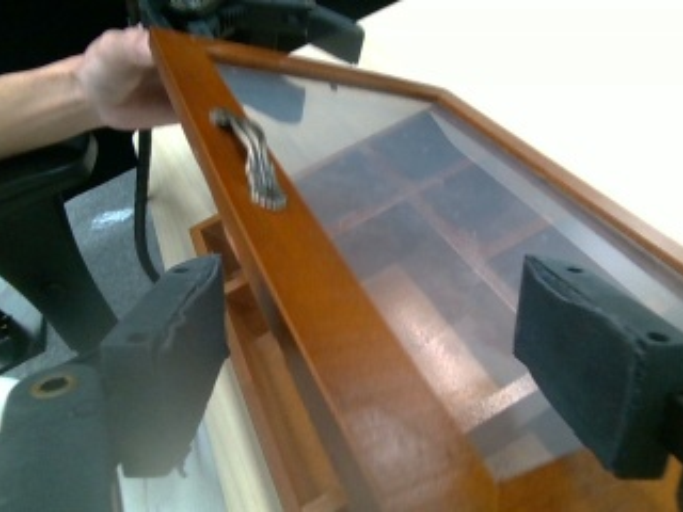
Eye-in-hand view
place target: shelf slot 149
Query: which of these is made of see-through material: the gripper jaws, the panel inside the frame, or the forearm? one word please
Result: panel
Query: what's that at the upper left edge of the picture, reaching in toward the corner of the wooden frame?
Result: it's a person's hand and forearm.
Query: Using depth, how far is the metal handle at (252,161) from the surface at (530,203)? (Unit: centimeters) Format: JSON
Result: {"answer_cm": 16.0}
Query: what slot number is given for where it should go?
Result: it should go in slot 149.
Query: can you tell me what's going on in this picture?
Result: a hand is by the raised clear-paneled lid of a wooden box with compartments, with dark gripper jaws in the foreground.
